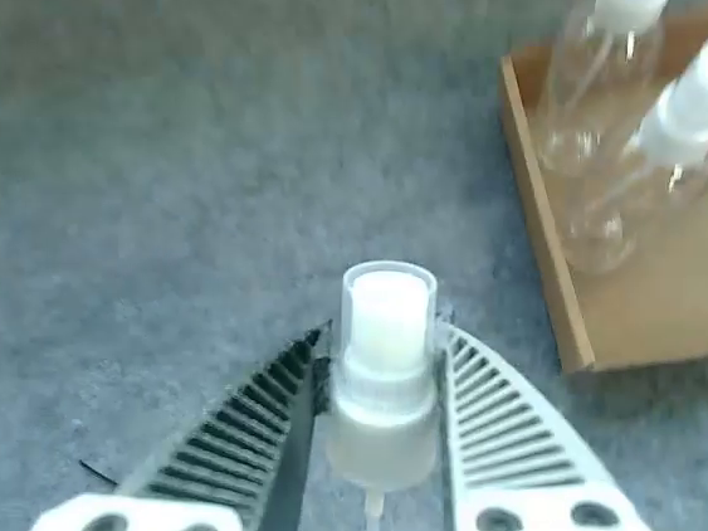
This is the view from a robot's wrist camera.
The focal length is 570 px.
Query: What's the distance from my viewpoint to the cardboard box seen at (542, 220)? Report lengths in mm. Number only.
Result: 256
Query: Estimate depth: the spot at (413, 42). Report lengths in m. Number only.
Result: 0.327
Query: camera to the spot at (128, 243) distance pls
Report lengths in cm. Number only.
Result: 32.9
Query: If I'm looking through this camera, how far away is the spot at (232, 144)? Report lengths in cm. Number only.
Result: 33.2
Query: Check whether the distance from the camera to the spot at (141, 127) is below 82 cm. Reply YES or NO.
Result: YES
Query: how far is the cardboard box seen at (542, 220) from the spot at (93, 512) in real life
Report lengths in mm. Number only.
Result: 222
